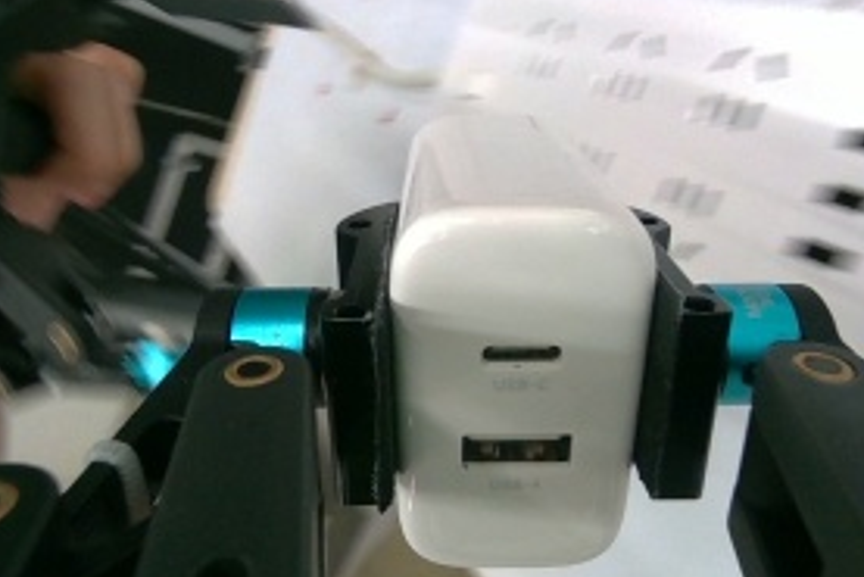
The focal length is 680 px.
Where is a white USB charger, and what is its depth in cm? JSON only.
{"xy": [519, 403], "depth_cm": 9.0}
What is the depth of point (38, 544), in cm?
5.5
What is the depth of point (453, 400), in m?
0.090
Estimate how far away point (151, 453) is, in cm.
7.7
